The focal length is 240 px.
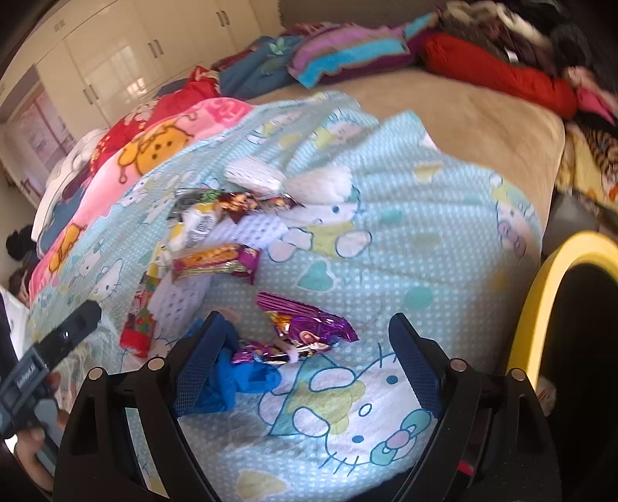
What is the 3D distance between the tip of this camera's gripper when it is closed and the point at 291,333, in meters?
0.02

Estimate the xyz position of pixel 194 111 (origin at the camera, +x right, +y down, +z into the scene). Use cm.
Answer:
(-26.2, -32.9, 42.9)

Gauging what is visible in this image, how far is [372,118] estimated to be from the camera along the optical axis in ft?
1.04

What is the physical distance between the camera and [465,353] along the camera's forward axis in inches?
4.91

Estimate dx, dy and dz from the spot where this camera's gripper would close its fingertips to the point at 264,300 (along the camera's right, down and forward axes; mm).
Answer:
(-28, -8, 15)

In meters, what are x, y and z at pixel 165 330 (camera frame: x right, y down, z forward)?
(-0.136, 0.074, 0.190)

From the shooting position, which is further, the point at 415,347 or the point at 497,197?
the point at 497,197

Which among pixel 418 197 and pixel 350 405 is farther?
pixel 418 197

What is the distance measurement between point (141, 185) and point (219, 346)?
1.622 ft

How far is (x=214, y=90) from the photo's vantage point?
53.7 centimetres

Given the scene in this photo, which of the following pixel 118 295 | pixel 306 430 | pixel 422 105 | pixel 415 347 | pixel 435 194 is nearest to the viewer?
pixel 415 347

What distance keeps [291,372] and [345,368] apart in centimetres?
3.6

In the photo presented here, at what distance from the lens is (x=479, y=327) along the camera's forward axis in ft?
0.43

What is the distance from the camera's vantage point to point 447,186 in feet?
0.62

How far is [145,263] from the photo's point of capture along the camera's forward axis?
26.3 centimetres

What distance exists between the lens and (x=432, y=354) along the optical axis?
3.02 inches

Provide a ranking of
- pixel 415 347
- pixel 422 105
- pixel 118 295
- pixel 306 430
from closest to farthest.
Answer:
pixel 415 347
pixel 306 430
pixel 118 295
pixel 422 105

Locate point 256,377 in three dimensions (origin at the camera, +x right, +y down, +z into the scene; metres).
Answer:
(-0.032, 0.079, 0.134)

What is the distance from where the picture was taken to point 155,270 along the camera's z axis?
0.20m

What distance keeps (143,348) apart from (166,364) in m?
0.15

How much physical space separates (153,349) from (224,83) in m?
0.75

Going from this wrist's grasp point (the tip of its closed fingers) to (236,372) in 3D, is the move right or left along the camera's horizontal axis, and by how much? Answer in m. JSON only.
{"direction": "left", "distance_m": 0.045}

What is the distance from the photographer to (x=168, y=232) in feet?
0.83

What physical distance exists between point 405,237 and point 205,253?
0.528 ft

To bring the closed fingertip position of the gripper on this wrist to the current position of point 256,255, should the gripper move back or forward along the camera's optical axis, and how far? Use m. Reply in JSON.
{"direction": "forward", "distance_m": 0.066}

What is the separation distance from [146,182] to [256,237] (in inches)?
15.90
